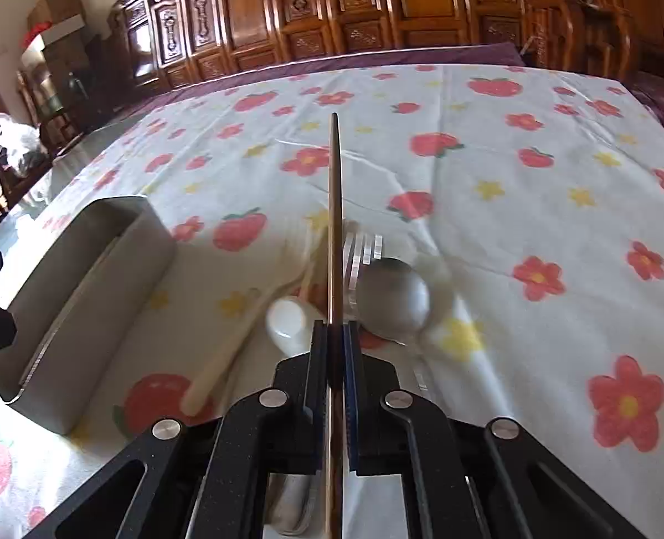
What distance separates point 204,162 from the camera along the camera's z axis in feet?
1.299

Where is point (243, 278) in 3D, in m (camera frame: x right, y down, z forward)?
(-0.064, 0.007, 0.243)

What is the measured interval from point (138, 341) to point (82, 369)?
0.169 ft

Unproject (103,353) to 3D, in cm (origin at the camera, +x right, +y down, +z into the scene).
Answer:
(-17.0, 6.6, 20.9)

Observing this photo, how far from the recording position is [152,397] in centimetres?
19.0

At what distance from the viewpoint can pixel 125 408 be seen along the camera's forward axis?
0.187 m

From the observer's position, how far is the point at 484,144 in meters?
0.293

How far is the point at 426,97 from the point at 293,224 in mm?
271

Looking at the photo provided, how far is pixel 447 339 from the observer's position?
6.99 inches

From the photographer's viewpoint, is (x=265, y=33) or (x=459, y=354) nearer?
(x=459, y=354)

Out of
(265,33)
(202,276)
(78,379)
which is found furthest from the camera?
(265,33)

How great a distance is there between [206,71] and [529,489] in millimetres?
1673

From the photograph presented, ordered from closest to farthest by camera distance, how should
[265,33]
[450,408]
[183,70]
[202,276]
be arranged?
1. [450,408]
2. [202,276]
3. [265,33]
4. [183,70]

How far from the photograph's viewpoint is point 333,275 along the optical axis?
0.146 metres

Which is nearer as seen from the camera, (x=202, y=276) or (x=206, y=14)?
(x=202, y=276)

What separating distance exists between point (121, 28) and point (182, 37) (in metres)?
0.530

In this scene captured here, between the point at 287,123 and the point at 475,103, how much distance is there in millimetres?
245

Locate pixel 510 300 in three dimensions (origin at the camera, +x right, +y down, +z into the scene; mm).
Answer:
(106, 19, 182)

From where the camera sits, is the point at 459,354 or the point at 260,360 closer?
the point at 459,354

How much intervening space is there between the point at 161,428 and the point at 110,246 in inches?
12.71

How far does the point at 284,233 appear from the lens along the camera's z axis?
26.7cm

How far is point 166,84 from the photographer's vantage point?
4.589 ft

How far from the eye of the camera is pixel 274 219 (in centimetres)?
28.1
